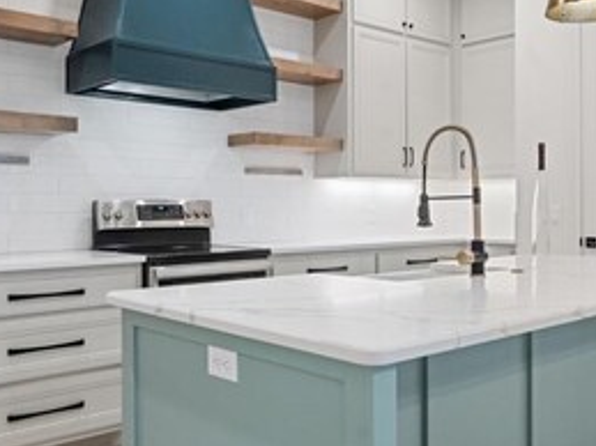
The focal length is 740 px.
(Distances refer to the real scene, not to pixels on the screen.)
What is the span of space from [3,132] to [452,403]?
2.62 meters

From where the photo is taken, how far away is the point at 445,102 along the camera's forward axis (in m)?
5.57

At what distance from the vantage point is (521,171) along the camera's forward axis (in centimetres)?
486

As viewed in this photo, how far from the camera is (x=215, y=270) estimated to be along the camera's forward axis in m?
3.63

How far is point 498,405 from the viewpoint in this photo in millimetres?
2095

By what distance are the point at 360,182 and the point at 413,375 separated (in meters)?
3.63

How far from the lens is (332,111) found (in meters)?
4.92

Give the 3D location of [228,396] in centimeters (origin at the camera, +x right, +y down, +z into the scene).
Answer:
(-16, 39, 167)

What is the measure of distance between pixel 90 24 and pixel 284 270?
161 cm

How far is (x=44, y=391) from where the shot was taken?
3139 mm

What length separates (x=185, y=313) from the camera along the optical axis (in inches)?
67.3

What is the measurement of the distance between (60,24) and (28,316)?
1.44 meters

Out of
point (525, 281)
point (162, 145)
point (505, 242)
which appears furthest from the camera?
point (505, 242)

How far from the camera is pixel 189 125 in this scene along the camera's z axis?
4.37 m

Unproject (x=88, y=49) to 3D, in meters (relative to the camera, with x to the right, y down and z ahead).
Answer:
(-1.03, -0.86, 3.62)

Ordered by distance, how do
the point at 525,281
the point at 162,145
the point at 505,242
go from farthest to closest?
the point at 505,242 > the point at 162,145 > the point at 525,281

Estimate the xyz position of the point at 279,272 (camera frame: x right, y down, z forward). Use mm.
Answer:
(-99, 266, 4004)

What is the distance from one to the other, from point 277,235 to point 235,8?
152 cm

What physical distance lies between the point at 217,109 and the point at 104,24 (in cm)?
103

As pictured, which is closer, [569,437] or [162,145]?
[569,437]

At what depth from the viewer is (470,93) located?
5.54m
